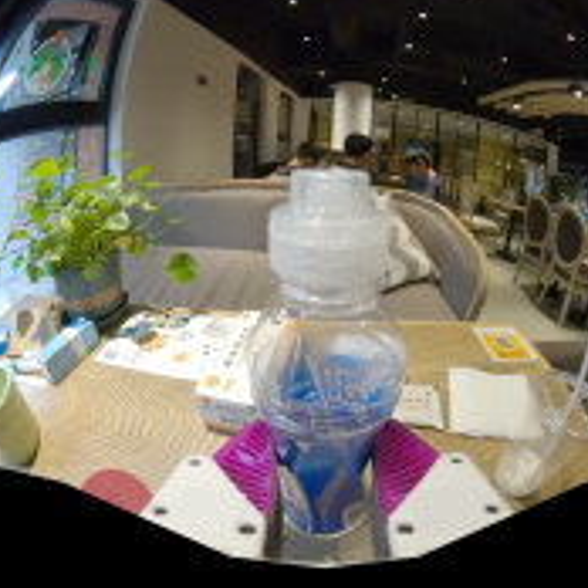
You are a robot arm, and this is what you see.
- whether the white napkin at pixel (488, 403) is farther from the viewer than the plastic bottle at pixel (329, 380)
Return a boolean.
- True
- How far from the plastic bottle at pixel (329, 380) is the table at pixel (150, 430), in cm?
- Roughly 27.2 cm
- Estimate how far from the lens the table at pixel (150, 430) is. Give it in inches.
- Roughly 10.4 in
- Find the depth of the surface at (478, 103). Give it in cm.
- Roughly 400.5 cm
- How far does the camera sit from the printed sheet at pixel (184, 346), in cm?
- Roughly 40.2 cm
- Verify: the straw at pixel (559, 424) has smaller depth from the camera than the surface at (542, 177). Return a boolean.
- True
